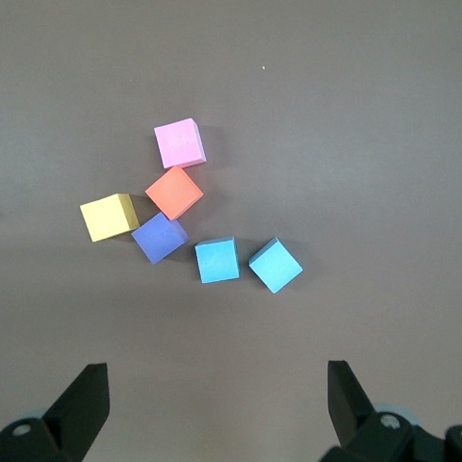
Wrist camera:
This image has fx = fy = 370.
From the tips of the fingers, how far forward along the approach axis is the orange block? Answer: about 41.9cm
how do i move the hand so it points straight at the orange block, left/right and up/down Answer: 9.1cm left; 7.2cm up
